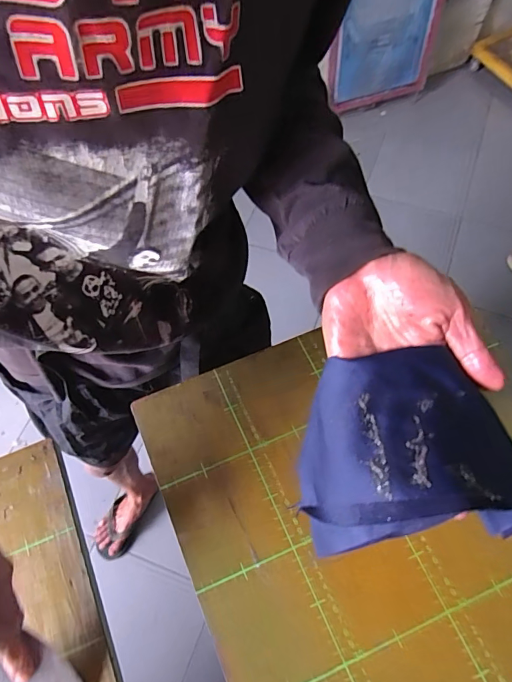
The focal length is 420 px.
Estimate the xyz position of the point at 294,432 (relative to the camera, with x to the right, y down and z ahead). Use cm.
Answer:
(3.9, 9.8, 42.8)

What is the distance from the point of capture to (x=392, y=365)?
0.291m

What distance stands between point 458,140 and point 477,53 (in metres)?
0.329

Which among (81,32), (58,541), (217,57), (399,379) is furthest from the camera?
(58,541)

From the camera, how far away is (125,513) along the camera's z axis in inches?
44.45

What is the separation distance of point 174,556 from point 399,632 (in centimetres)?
85.3

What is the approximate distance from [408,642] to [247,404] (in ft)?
0.855

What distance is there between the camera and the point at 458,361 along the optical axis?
0.294 metres

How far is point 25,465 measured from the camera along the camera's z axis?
41.7 centimetres

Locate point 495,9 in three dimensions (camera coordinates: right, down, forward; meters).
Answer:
(0.942, -1.282, 1.859)

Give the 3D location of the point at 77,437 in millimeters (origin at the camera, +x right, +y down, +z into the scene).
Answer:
(-272, 152, 621)

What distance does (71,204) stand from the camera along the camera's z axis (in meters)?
0.263

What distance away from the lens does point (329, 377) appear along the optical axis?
30.6 cm

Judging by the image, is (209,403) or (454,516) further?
(209,403)

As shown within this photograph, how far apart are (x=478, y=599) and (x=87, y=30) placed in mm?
475

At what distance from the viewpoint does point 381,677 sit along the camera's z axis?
1.055 feet

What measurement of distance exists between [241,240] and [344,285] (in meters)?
0.220

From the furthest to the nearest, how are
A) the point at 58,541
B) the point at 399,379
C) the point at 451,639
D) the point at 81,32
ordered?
1. the point at 58,541
2. the point at 451,639
3. the point at 399,379
4. the point at 81,32

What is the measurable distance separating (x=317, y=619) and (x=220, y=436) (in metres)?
0.191

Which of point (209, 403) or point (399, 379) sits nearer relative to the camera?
point (399, 379)

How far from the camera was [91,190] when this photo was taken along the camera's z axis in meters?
0.263

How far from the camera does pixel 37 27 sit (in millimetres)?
183

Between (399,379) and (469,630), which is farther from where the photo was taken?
(469,630)
